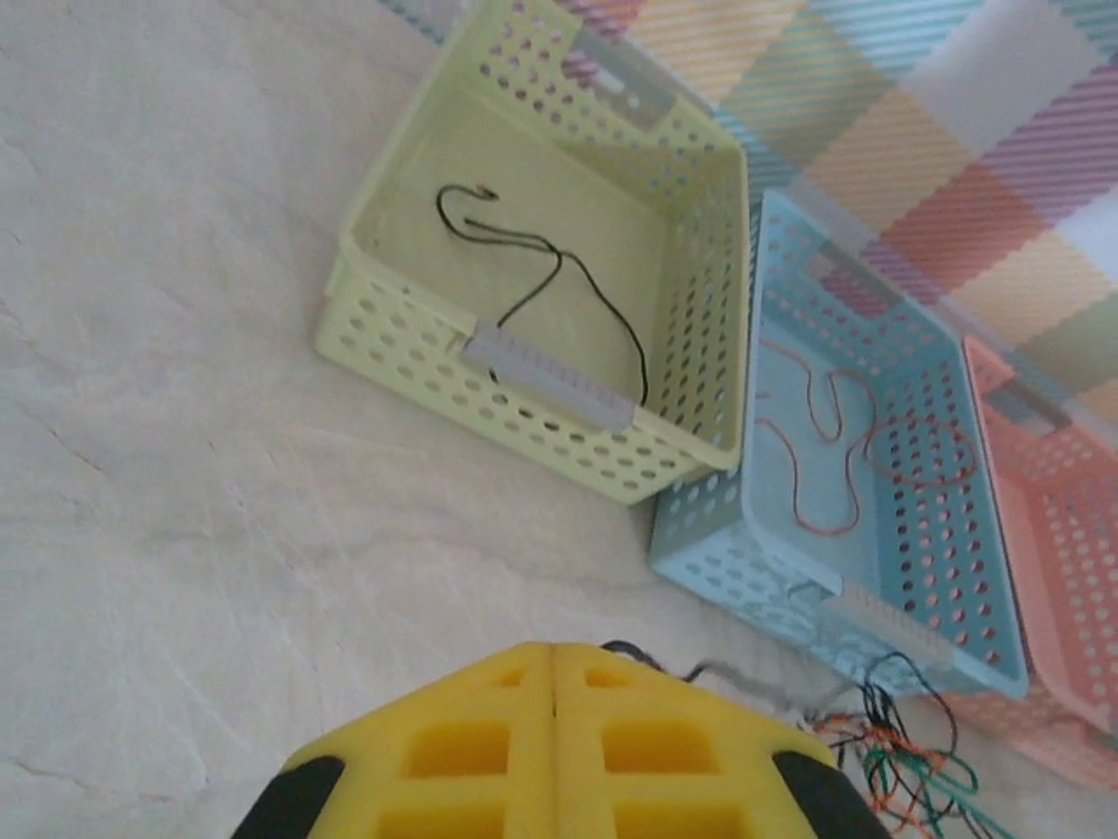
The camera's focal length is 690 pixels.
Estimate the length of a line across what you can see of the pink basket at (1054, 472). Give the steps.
Physical size ≈ 28.9 cm
Edges: (1035, 395), (1035, 759)
Apparent size = 759 − 395 = 364 px
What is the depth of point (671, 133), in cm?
49.0
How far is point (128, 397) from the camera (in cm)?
27.6
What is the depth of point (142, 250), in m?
0.309
